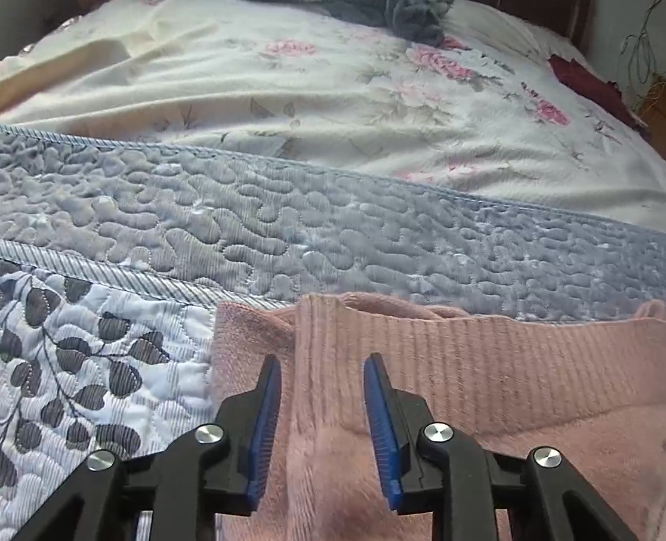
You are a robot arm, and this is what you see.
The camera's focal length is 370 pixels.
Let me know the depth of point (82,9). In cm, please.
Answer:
93.0 centimeters.
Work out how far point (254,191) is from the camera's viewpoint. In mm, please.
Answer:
295 millimeters.
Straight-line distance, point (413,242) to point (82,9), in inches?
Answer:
63.7 inches.
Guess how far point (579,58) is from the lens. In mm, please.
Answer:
976 millimeters.
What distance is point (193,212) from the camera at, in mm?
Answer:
262 millimeters.
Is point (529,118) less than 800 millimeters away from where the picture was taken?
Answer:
Yes.
